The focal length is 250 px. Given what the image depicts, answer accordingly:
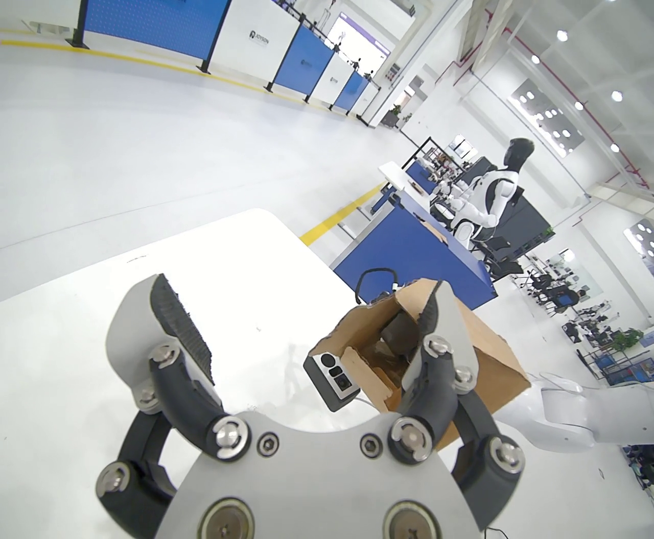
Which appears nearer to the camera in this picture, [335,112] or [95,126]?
[95,126]

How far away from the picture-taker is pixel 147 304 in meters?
0.08

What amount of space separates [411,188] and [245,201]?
4.937ft

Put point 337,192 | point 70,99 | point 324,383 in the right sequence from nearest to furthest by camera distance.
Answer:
point 324,383, point 70,99, point 337,192

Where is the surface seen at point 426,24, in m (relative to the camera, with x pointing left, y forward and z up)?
(-1.994, 4.170, 4.667)

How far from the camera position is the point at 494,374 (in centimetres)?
12.7

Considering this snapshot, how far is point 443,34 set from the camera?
4.17 metres

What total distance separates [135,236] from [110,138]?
800mm

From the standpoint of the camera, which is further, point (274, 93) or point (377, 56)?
point (377, 56)

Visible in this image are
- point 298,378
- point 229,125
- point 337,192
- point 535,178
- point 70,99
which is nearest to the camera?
point 298,378

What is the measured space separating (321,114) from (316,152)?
87.85 inches

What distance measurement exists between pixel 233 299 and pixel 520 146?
8.033 ft

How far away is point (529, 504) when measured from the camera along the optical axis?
165.7 cm

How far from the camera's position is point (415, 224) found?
1066 mm

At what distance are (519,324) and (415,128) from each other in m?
5.09

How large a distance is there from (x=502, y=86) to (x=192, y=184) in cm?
689.2

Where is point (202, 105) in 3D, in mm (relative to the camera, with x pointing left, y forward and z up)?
(1156, 2338, 1691)

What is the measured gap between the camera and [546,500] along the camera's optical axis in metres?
1.80

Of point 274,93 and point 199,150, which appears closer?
point 199,150

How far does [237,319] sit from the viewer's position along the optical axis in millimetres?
424

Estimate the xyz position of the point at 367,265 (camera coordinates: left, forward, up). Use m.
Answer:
(-0.249, 1.255, 0.052)

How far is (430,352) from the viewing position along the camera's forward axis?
8.5cm

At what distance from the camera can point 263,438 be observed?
2.43 inches
